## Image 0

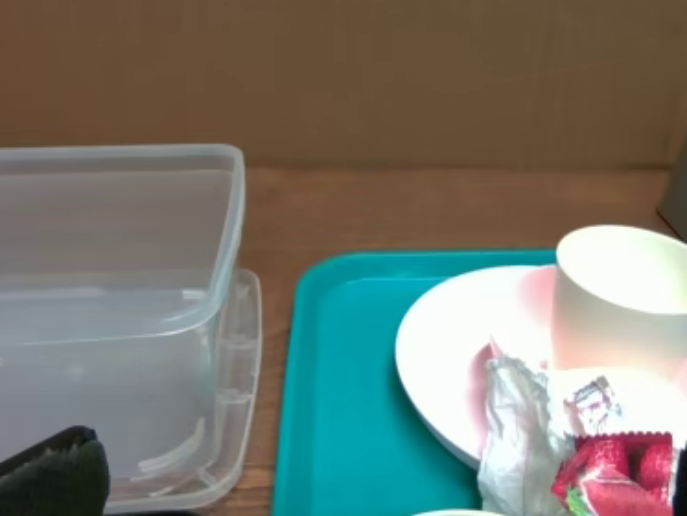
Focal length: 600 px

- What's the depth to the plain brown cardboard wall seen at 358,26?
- 53.8 cm
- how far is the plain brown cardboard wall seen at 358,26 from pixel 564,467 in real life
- 44.7 cm
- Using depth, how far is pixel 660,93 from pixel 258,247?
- 41.8 cm
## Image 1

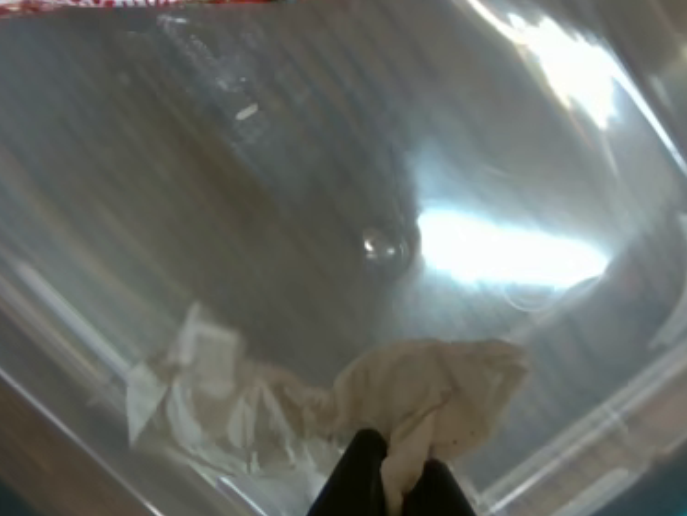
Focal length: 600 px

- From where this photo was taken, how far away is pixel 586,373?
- 18.0 cm
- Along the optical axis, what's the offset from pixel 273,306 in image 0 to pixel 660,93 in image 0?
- 15.0 cm
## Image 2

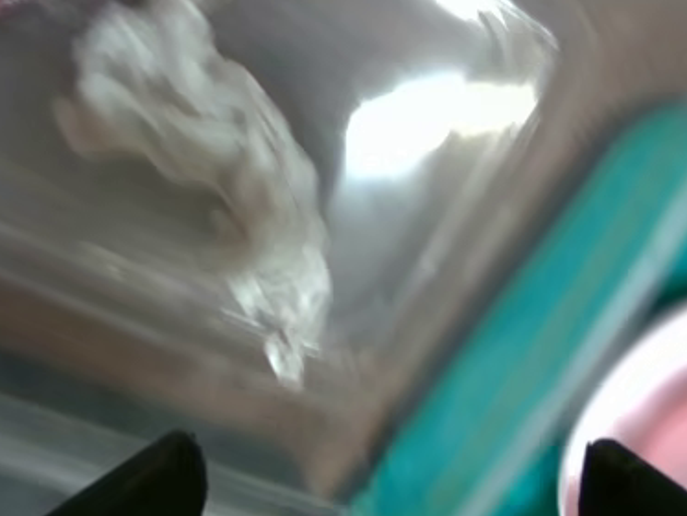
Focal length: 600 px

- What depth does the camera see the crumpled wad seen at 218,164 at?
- 21.0 cm
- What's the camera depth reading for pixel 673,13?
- 22.7 cm
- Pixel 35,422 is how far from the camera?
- 25.5 cm
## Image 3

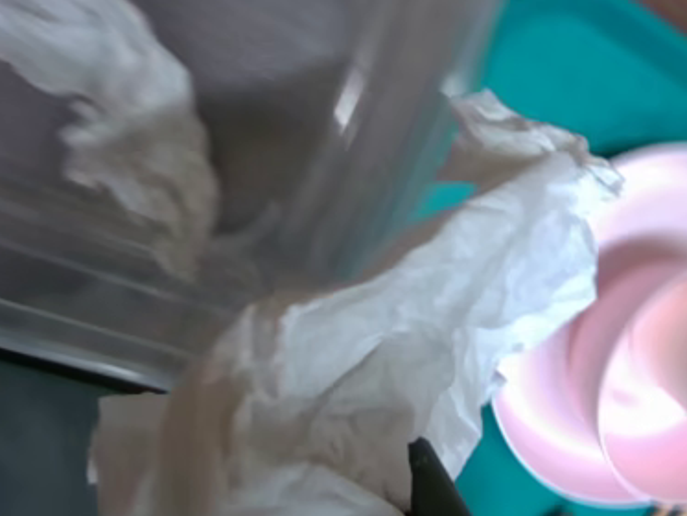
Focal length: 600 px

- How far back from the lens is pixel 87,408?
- 26.8 cm
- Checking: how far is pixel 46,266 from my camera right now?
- 25.2 cm
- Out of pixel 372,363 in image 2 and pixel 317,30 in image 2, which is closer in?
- pixel 317,30 in image 2
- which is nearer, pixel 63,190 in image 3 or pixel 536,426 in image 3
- pixel 63,190 in image 3
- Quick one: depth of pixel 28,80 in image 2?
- 21.3 cm
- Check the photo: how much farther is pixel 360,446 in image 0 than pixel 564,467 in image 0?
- 11.0 cm
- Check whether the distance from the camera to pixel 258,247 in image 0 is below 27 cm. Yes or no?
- no
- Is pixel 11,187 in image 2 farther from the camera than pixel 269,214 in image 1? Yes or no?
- yes
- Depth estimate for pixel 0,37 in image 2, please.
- 20.8 cm
